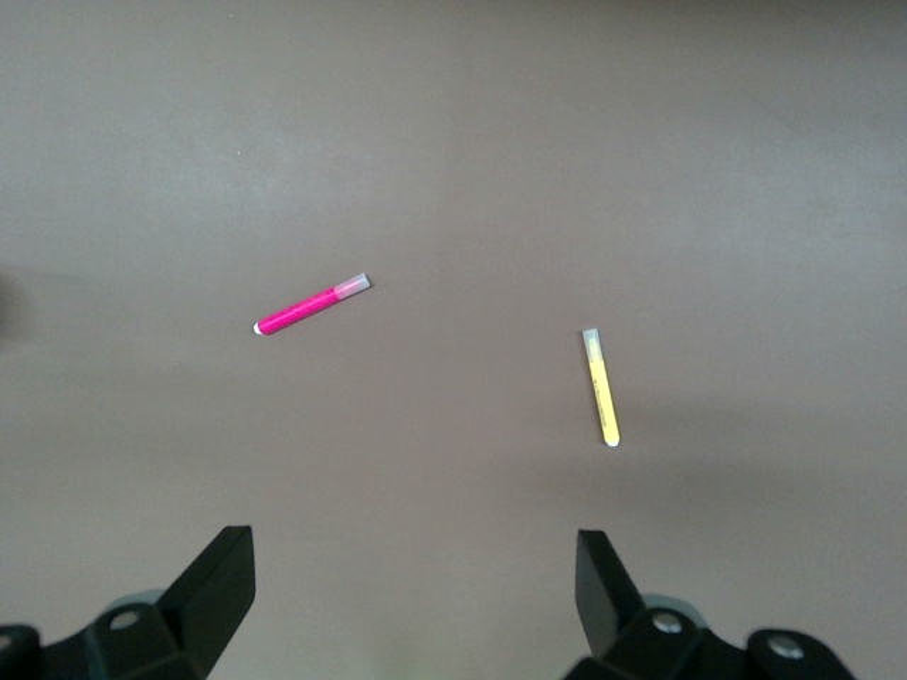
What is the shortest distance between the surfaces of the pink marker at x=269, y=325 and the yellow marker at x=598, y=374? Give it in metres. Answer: 0.232
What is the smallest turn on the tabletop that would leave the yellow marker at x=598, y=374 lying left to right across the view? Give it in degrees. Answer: 76
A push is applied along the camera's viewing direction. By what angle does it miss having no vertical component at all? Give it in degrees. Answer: 82
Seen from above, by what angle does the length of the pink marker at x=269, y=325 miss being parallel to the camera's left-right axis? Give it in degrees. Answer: 24
